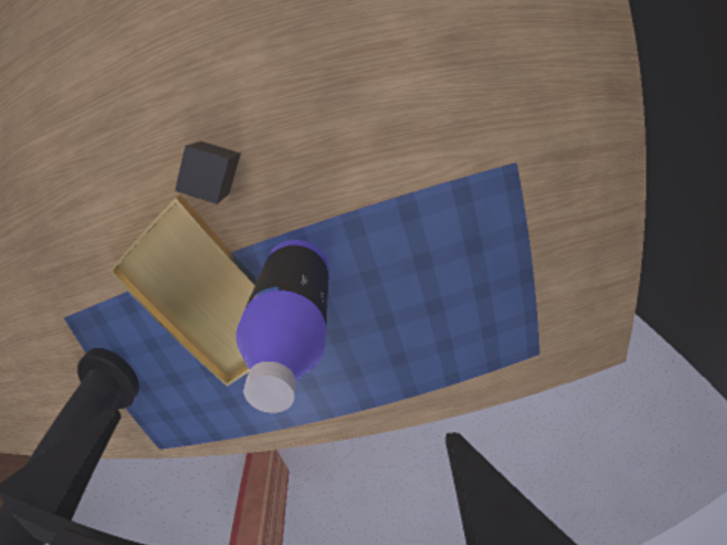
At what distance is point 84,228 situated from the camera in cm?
34.1

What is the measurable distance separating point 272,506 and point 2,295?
128.8cm

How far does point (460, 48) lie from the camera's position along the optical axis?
0.297 m

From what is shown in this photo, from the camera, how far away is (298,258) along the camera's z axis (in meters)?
0.321

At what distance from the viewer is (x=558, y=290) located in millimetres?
406

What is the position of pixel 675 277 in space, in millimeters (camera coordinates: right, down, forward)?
(462, 7, 441)

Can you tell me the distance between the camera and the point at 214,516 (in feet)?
5.886

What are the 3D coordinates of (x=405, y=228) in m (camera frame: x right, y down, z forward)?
(0.040, -0.042, 0.364)

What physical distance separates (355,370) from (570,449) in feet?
6.221

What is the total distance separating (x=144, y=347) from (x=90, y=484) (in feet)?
7.422

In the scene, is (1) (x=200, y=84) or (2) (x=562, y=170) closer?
(1) (x=200, y=84)

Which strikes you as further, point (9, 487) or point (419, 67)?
point (419, 67)

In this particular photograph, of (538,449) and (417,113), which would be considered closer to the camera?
(417,113)

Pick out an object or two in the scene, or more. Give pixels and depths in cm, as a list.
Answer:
- block (206, 171): 29.2 cm
- bottle (284, 324): 24.1 cm
- tray (190, 286): 37.2 cm

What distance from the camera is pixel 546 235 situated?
1.235ft

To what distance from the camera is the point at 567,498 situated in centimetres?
195.8

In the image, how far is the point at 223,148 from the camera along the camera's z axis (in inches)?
12.51

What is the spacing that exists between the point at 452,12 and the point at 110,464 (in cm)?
233.8
